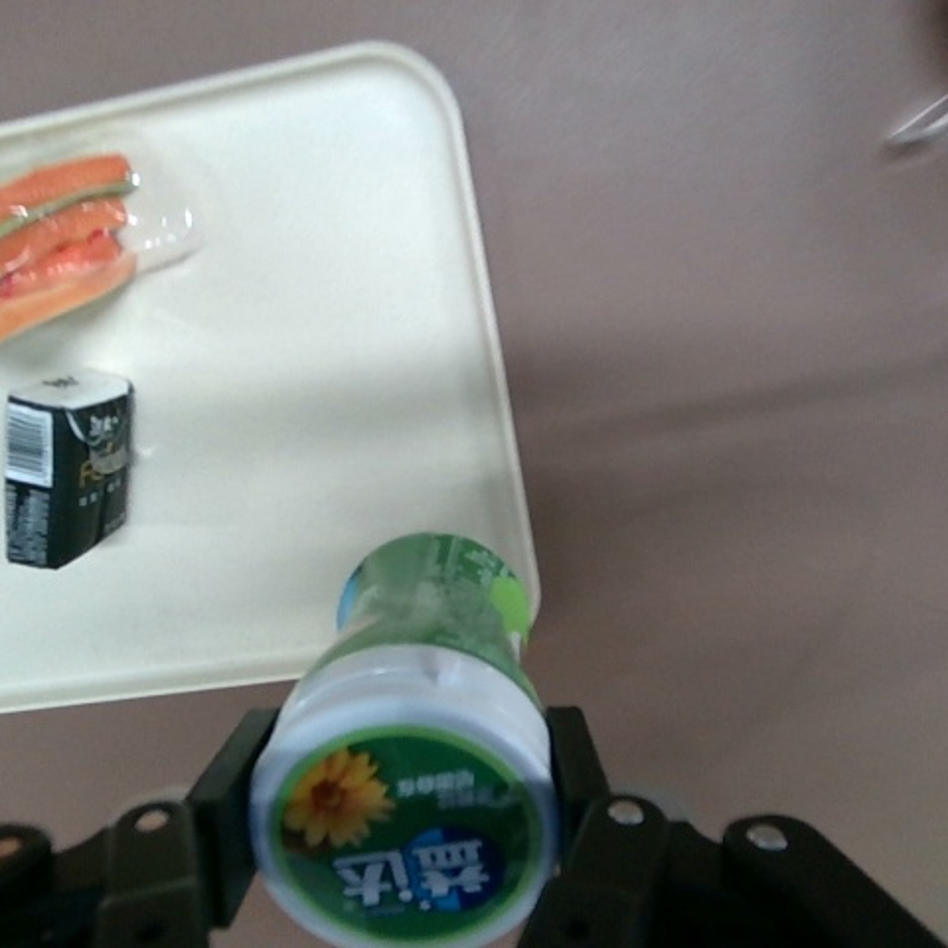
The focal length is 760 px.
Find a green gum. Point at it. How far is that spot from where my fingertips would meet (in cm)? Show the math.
Where the fingertips would meet: pixel (419, 736), depth ~ 15.5 cm
Green gum: pixel (415, 761), depth ~ 12.2 cm
Forward = object depth - fingertip depth = 12.2 - 15.5 = -3.3 cm
Right of the fingertips ~ 0.2 cm
Down from the fingertips ~ -0.7 cm
Straight-line distance = sqrt(forward**2 + right**2 + down**2) = sqrt((-3.3)**2 + 0.2**2 + (-0.7)**2) = 3.4 cm
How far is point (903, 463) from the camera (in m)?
0.333
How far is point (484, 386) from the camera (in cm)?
33.4
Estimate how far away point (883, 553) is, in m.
0.347
